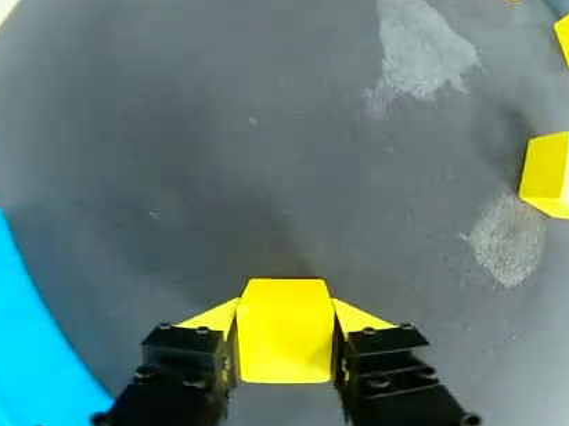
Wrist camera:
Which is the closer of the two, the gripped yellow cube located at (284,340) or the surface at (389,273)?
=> The gripped yellow cube located at (284,340)
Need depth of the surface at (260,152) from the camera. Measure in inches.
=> 4.3 in
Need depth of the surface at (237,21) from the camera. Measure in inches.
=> 4.2 in
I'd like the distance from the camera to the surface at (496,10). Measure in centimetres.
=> 9.5 cm
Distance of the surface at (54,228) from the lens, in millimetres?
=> 120 mm
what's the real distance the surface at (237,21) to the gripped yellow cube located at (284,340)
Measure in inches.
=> 5.0 in
